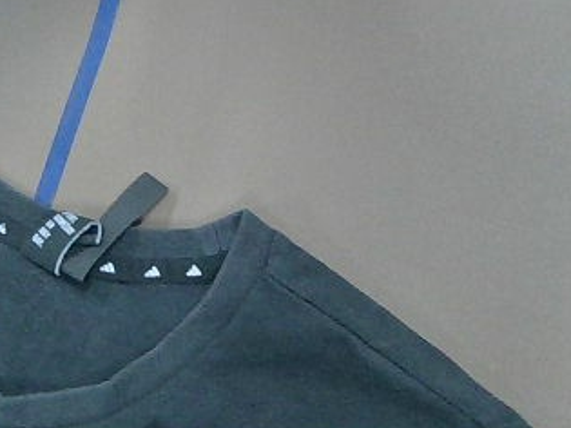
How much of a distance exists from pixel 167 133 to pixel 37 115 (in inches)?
2.61

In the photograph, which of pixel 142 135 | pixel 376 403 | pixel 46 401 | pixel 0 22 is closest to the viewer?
pixel 376 403

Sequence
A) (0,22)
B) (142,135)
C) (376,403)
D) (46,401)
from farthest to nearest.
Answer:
(0,22) → (142,135) → (46,401) → (376,403)

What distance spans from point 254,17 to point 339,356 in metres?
0.15

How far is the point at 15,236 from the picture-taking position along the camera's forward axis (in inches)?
14.65

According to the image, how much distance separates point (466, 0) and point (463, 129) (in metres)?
0.06

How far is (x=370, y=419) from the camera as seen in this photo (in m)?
0.33

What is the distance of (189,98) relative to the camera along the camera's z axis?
14.70 inches

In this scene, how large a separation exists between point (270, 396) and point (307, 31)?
157 millimetres

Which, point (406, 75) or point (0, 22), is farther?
point (0, 22)

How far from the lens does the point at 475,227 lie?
34.1 centimetres

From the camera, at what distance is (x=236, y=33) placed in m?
0.38

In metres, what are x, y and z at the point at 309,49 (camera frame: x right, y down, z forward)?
(0.010, -0.072, 0.367)

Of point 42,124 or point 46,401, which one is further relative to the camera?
point 42,124

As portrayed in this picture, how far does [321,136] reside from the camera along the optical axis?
0.36 m

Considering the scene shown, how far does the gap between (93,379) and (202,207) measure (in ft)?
0.29

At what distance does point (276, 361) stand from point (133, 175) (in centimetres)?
10.6

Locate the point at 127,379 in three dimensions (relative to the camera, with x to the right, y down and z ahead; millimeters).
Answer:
(-66, 69, 347)

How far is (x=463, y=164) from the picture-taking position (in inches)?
13.64

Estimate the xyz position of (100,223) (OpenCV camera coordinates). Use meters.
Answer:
(-0.081, 0.004, 0.360)

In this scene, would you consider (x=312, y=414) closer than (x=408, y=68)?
Yes

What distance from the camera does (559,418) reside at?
32.3cm

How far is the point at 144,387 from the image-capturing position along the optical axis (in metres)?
0.35
